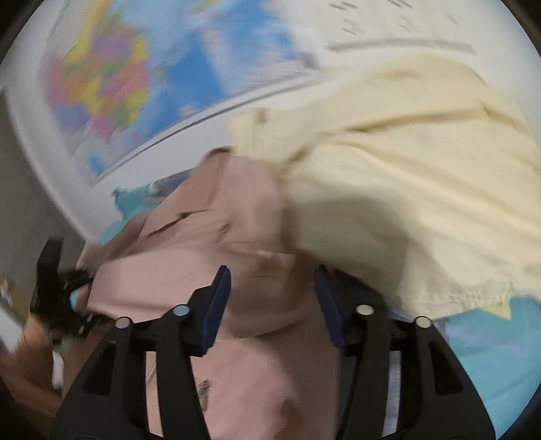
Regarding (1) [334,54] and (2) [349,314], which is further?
(1) [334,54]

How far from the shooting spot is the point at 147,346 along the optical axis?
0.062 m

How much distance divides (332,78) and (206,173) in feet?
0.828

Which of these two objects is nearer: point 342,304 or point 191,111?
point 342,304

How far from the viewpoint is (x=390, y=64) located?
20.3 cm

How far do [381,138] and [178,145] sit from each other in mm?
404

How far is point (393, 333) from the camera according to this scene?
0.062m

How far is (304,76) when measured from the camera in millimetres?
262

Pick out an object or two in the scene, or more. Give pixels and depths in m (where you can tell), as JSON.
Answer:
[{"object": "pale yellow garment", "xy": [406, 186]}, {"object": "coloured wall map", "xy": [118, 85], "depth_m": 0.322}]

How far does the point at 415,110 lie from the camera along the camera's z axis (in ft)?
0.528

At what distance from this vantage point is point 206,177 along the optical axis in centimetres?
33.3

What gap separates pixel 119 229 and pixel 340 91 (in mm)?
710

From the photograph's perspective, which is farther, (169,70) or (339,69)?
(169,70)

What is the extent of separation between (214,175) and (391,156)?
10.27 inches

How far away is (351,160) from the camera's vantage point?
0.165 metres

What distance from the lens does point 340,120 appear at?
0.665ft

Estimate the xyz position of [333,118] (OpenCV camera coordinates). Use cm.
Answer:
(7.4, -11.2, 21.0)

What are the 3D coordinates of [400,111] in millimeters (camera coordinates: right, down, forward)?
(140, -113, 169)
